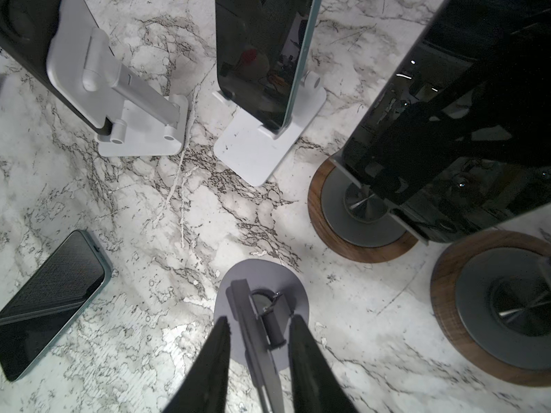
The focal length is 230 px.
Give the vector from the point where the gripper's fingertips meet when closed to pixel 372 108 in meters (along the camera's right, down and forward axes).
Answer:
(0.054, -0.091, 0.017)

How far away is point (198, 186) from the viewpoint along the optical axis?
0.233 m

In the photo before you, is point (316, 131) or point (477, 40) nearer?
point (477, 40)

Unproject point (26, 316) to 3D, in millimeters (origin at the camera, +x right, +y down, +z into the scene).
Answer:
(-266, 110, 230)

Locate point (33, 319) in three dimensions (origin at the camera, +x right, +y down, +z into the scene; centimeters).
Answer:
(-25.5, 11.2, 22.8)

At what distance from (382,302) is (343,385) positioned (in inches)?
2.61

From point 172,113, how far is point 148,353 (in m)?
0.218

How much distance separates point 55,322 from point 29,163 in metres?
0.200

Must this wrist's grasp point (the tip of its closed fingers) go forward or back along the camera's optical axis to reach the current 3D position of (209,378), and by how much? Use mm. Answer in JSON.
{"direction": "back", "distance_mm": 32}

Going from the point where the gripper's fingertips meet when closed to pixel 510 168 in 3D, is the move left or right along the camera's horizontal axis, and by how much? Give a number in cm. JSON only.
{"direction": "right", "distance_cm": 9.5}

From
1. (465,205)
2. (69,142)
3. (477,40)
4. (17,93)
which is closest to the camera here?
(477,40)

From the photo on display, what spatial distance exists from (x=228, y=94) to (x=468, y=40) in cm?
14.9

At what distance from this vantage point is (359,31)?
0.756 feet

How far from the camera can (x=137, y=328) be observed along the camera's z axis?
219 millimetres

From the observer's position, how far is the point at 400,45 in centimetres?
22.1

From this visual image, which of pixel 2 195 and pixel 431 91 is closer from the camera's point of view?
pixel 431 91

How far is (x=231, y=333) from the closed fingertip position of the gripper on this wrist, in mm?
126

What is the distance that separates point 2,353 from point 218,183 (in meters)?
0.285

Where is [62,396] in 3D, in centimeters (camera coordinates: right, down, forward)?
(-21.3, 17.8, 22.0)

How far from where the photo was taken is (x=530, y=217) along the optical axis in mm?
185

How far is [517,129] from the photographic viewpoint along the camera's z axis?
0.280 ft

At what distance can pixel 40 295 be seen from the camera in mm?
231

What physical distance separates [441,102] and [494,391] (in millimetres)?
192

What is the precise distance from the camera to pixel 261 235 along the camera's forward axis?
0.214m

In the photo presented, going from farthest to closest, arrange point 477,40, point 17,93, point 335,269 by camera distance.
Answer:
point 17,93 > point 335,269 > point 477,40

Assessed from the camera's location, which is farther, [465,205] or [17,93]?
[17,93]

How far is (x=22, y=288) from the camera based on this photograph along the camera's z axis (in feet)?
0.774
